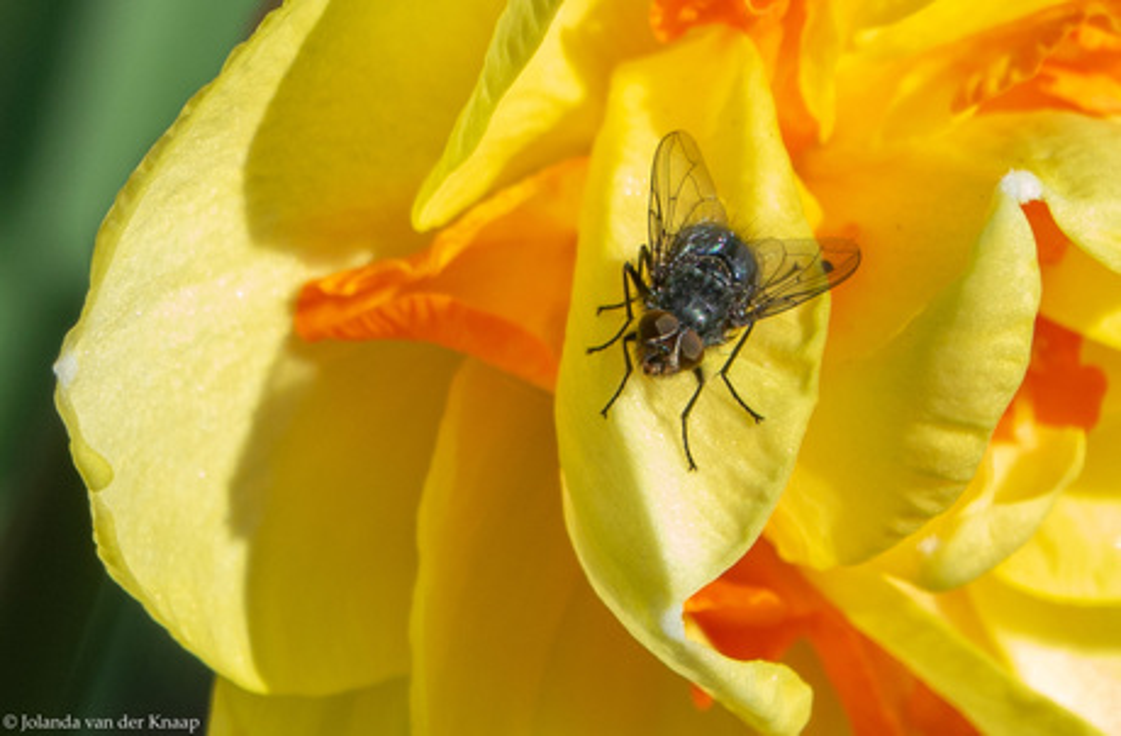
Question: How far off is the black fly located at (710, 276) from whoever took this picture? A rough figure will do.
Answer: 11 centimeters.

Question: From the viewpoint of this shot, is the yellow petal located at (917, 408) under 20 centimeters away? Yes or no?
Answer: Yes.

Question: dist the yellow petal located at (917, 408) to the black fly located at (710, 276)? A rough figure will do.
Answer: 2 centimeters.

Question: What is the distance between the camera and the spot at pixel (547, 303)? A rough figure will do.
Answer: 10 centimeters.

